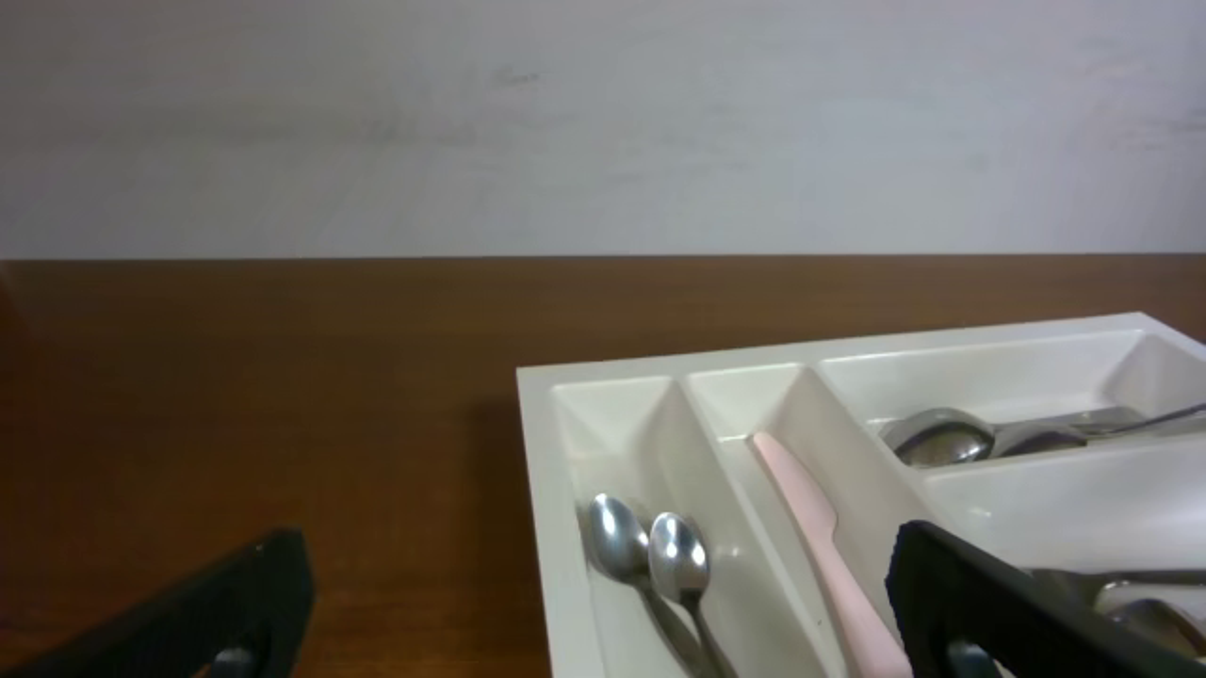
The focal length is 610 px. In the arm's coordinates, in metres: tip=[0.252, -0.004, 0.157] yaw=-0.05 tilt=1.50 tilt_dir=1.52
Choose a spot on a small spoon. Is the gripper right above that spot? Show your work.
Small spoon: at (945, 435)
Where the gripper would land: below the picture
Error right in the picture ≈ 0.208 m
Error up in the picture ≈ 0.222 m
Picture right, in the arm's axes = (cos(yaw), sin(yaw)) = (cos(-0.05), sin(-0.05)) = (0.999, -0.050)
Picture up, in the arm's axes = (-sin(yaw), cos(yaw)) = (0.050, 0.999)
Move = error right × picture right + error up × picture up = 0.208 × (0.999, -0.050) + 0.222 × (0.050, 0.999) = (0.219, 0.211) m
Goal = tip + move = (0.252, -0.004) + (0.219, 0.211) = (0.471, 0.207) m
Length of the move = √(0.219² + 0.211²) = 0.304 m
Lined up (within 0.02 m)? 0.304 ≥ 0.02, so no
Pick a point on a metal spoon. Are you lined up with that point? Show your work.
Metal spoon: at (681, 571)
Where the gripper would land: below the picture
Error right in the picture ≈ 0.039 m
Error up in the picture ≈ 0.121 m
Picture right, in the arm's axes = (cos(yaw), sin(yaw)) = (cos(-0.05), sin(-0.05)) = (0.999, -0.050)
Picture up, in the arm's axes = (-sin(yaw), cos(yaw)) = (0.050, 0.999)
Move = error right × picture right + error up × picture up = 0.039 × (0.999, -0.050) + 0.121 × (0.050, 0.999) = (0.045, 0.119) m
Goal = tip + move = (0.252, -0.004) + (0.045, 0.119) = (0.297, 0.115) m
Length of the move = √(0.045² + 0.119²) = 0.127 m
Lined up (within 0.02 m)? 0.127 ≥ 0.02, so no
